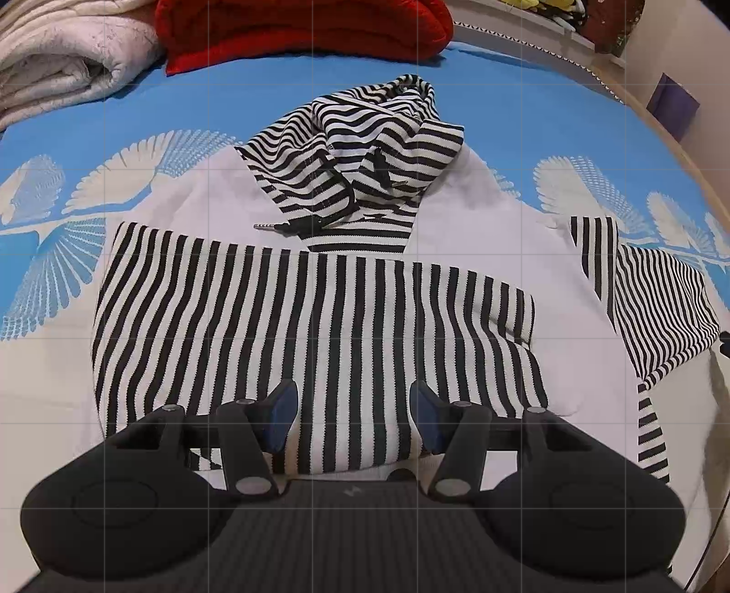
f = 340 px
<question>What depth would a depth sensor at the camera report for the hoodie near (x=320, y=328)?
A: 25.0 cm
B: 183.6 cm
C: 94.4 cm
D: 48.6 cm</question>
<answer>A</answer>
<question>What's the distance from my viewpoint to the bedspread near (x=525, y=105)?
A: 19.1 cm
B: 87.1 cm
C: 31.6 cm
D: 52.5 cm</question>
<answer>D</answer>
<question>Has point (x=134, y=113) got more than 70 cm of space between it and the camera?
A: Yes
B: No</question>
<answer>B</answer>
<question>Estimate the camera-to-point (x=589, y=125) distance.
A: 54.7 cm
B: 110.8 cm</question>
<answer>A</answer>
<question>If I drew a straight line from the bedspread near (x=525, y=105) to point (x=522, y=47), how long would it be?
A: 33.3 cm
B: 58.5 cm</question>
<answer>B</answer>
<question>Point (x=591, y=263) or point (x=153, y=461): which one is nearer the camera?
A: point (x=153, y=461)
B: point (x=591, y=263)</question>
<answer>A</answer>
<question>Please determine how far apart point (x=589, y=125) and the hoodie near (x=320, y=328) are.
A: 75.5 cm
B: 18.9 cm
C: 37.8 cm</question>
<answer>A</answer>
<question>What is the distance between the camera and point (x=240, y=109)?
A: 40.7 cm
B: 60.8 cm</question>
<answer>A</answer>
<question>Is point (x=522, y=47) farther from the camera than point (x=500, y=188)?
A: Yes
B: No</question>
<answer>A</answer>
